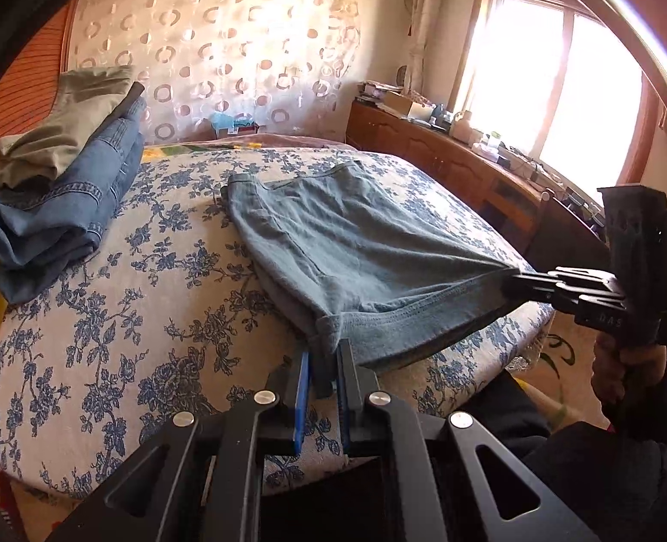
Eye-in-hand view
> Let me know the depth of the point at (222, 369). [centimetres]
14.6
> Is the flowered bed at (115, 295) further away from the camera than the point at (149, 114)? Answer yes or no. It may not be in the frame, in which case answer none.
No
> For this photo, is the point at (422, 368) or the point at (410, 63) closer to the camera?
point at (422, 368)
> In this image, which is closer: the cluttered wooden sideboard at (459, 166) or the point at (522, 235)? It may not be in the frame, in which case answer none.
point at (522, 235)
